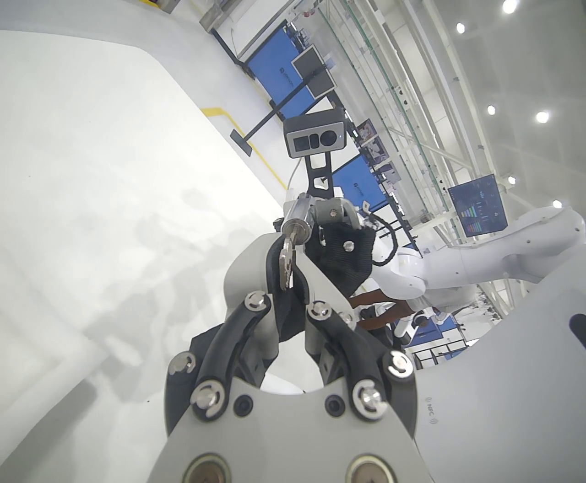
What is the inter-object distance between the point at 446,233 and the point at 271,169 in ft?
12.880

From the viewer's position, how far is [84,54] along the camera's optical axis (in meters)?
0.330

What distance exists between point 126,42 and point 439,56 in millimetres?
4434

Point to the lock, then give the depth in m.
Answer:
(296, 221), 0.146 m

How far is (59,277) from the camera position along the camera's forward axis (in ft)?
0.632

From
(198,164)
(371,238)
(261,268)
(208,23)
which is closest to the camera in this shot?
(261,268)

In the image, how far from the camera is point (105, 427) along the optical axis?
6.67 inches

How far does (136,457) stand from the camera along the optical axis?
0.574ft

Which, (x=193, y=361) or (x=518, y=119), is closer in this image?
(x=193, y=361)

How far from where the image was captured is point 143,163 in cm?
33.7

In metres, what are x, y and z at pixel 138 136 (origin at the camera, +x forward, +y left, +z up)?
(0.354, 0.250, 0.191)

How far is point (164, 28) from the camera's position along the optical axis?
7.233 feet

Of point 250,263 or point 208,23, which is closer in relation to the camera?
point 250,263

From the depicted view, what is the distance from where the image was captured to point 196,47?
2.599 m

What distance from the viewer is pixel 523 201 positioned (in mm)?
3526

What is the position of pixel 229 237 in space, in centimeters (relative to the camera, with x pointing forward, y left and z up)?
(41.9, 11.2, 2.3)

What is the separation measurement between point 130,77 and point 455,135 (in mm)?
5377

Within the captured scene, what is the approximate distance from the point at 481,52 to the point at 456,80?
0.495 m

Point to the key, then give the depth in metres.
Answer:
(286, 269), 0.126 metres
